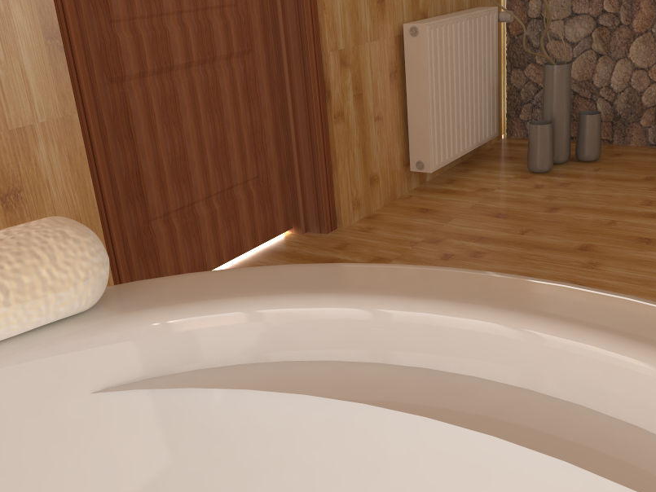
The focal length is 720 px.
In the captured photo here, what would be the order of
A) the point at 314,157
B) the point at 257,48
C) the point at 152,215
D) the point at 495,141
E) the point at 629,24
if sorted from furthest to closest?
the point at 495,141 > the point at 629,24 > the point at 314,157 > the point at 257,48 > the point at 152,215

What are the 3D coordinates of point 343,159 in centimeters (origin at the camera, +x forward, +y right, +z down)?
(268, 6, -32)

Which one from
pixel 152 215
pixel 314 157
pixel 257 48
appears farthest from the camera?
pixel 314 157

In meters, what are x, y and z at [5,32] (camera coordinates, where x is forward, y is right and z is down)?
(1.58, -0.70, -0.47)

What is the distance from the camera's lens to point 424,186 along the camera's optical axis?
315 cm

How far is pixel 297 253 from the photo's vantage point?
100 inches

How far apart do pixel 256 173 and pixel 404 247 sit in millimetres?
581

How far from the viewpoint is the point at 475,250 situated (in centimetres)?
243

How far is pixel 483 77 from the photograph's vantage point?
3.25 m

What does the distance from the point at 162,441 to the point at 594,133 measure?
3008 mm

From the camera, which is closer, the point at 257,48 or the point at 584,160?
the point at 257,48

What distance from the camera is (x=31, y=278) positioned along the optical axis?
53 cm

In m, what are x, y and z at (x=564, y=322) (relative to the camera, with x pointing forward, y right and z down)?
(0.51, 0.17, 0.05)

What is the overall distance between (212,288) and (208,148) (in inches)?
70.0

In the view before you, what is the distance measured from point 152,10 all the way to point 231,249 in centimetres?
82

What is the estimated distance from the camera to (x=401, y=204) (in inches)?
117

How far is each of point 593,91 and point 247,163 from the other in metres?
1.90

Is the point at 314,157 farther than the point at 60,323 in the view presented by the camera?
Yes

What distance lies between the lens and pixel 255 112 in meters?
2.49

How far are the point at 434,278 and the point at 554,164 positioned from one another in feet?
9.48

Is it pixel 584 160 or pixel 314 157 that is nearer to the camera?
pixel 314 157

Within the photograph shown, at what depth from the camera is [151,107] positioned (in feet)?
6.97

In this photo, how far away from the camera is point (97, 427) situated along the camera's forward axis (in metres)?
0.59
